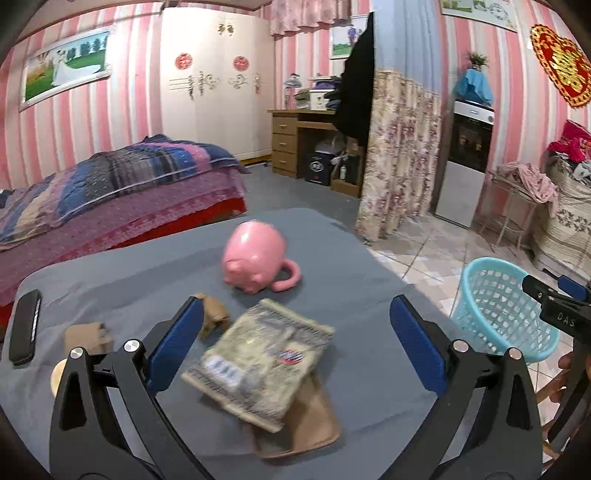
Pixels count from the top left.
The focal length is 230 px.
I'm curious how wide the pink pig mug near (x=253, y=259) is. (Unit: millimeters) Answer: 81 mm
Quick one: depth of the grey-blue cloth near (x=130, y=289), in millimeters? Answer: 258 mm
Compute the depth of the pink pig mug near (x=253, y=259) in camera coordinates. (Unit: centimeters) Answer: 26.3 cm
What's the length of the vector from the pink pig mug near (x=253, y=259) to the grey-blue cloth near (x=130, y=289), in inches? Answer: 7.7 in
